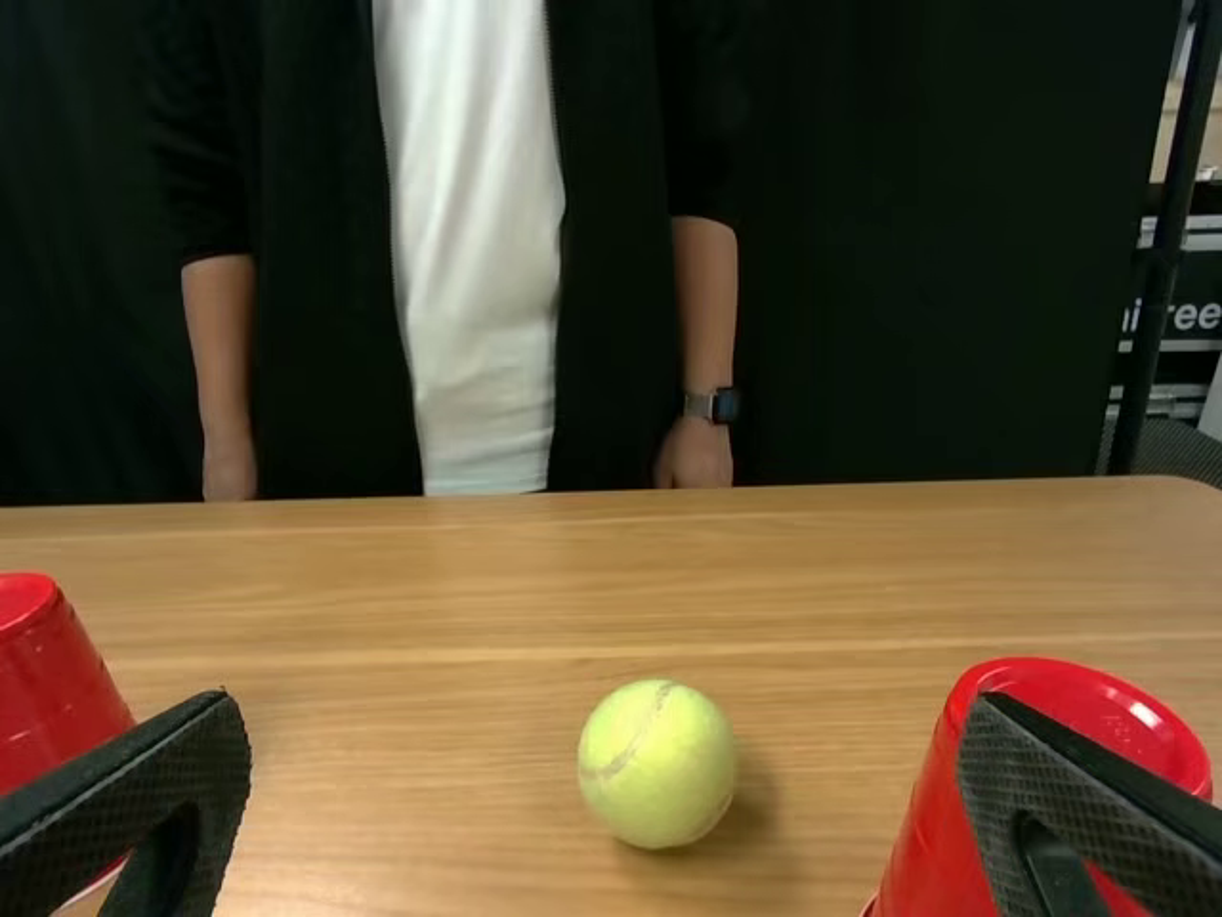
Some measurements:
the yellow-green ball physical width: 0.064m
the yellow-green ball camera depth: 0.279m
